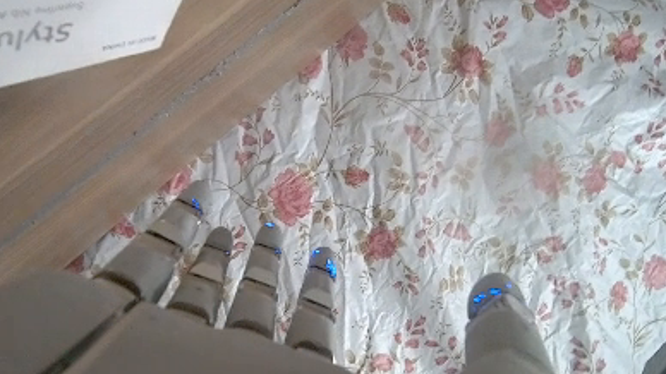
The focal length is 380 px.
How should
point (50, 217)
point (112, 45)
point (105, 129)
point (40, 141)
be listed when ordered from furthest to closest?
point (50, 217)
point (105, 129)
point (40, 141)
point (112, 45)

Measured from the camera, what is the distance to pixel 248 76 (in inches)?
18.14

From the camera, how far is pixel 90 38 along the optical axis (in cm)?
17.0

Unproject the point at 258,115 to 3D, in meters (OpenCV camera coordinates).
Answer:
(-0.125, -0.105, 0.636)

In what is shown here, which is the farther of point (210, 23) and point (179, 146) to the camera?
point (179, 146)

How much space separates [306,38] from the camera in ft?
1.735

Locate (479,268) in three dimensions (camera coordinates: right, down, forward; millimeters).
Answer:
(262, 140, 714)

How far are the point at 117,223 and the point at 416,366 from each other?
1.801 ft

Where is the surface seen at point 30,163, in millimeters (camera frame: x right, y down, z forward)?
(-202, -14, 240)

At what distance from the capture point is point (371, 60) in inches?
27.47

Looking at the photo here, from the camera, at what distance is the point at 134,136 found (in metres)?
0.338

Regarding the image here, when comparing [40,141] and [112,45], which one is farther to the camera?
[40,141]

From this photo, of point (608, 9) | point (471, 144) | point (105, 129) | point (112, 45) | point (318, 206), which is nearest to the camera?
point (112, 45)

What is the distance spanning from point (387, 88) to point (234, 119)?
27.3cm

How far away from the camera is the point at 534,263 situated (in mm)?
728

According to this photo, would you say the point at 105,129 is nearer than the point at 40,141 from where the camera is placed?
No

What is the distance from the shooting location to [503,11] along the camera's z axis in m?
0.748

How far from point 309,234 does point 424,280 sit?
0.217m

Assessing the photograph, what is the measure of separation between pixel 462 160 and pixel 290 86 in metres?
0.323

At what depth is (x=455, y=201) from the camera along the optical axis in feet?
2.329

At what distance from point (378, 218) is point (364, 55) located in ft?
0.850

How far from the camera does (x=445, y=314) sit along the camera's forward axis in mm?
682

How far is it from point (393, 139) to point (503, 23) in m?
0.276
